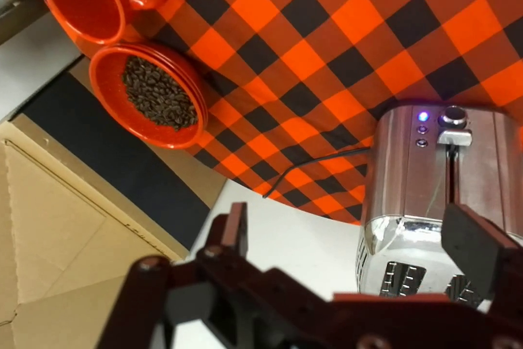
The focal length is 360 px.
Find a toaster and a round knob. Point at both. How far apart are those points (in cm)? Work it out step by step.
Toaster: pixel (447, 158), depth: about 34.4 cm
Round knob: pixel (453, 118), depth: about 36.0 cm
Offset in the image plane: about 4.4 cm
Depth offset = 36.0 - 34.4 = 1.6 cm
Total distance = sqrt(offset in the image plane^2 + depth offset^2) = sqrt(4.4^2 + 1.6^2) = 4.7 cm
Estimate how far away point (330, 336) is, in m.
0.07
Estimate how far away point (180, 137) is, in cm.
50.8
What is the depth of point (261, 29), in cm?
40.0
